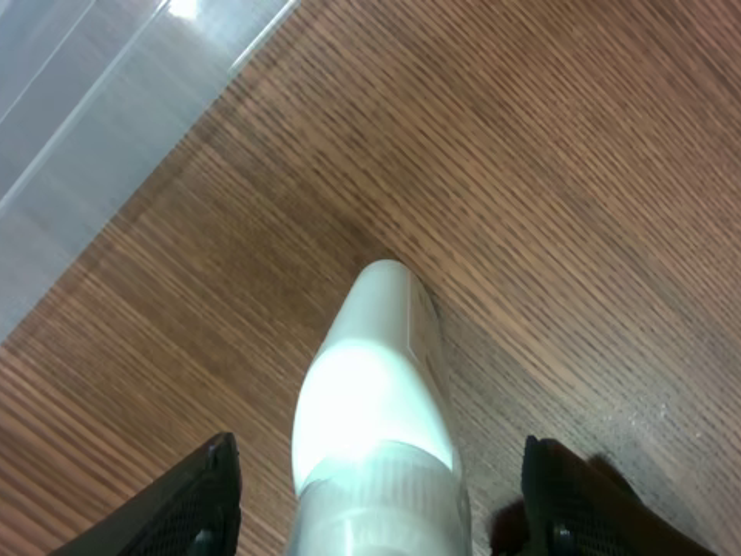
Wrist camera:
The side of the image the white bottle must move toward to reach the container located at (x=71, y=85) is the left.
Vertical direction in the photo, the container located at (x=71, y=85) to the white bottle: down.
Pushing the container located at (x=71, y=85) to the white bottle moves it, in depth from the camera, closer
